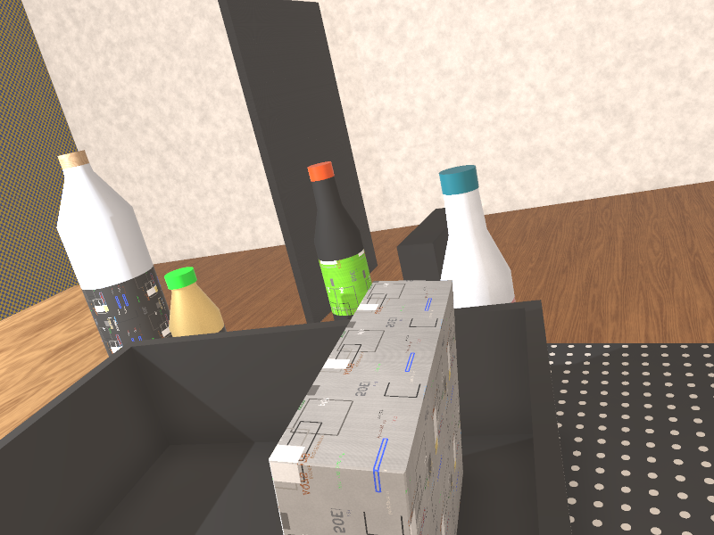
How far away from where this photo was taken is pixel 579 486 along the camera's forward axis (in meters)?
0.410

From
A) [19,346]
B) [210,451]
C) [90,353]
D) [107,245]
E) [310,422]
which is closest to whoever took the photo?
[310,422]

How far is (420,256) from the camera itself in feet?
8.586

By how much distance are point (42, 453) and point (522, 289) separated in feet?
7.272

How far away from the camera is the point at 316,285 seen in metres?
2.573

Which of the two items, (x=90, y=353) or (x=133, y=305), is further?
(x=90, y=353)

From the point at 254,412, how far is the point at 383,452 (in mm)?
339

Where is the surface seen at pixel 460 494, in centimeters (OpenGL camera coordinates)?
(7.9, -17.3, -42.1)

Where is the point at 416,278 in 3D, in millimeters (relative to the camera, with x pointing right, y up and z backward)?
(287, -54, -2671)

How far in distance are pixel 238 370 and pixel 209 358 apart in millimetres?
31

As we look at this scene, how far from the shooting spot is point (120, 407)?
52.1 centimetres

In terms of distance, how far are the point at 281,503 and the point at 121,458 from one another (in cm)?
34.9

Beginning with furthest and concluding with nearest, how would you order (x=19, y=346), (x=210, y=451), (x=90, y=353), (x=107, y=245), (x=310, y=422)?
(x=90, y=353) > (x=19, y=346) > (x=107, y=245) > (x=210, y=451) > (x=310, y=422)

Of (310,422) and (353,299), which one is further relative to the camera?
(353,299)

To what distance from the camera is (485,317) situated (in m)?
0.442

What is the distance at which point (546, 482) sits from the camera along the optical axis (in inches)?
10.02

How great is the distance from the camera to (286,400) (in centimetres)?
52.1

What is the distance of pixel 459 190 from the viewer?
1.441ft

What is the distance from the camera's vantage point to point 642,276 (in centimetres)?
227.6

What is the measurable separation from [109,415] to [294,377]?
17.3 cm

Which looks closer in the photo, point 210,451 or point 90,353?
point 210,451

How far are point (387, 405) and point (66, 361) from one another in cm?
80.8

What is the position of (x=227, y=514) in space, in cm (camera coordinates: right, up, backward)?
(-10.8, -20.5, -45.9)
